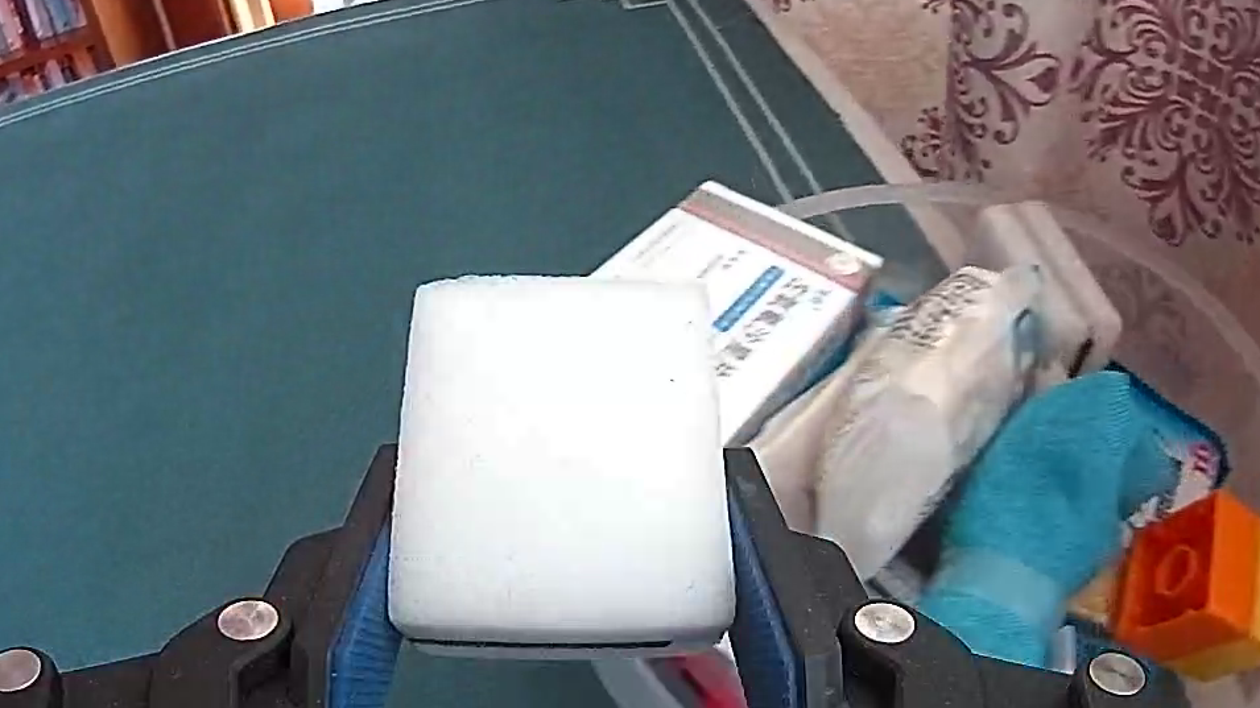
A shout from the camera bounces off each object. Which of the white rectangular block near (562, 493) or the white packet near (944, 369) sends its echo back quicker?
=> The white rectangular block
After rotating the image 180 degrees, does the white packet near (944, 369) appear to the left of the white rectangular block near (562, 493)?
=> Yes
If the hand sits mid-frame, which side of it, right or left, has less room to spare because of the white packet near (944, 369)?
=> Right
